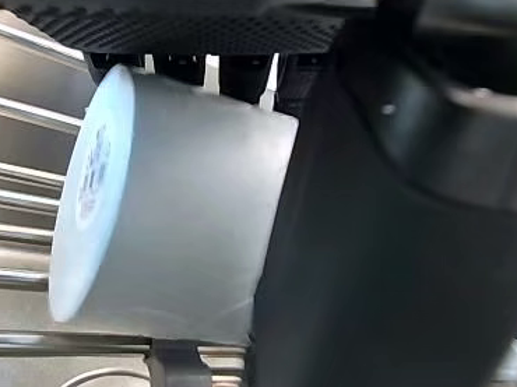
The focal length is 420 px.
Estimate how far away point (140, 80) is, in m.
0.096
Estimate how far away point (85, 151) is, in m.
0.114
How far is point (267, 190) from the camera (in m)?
0.090
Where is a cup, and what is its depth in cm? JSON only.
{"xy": [161, 217], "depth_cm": 8.4}
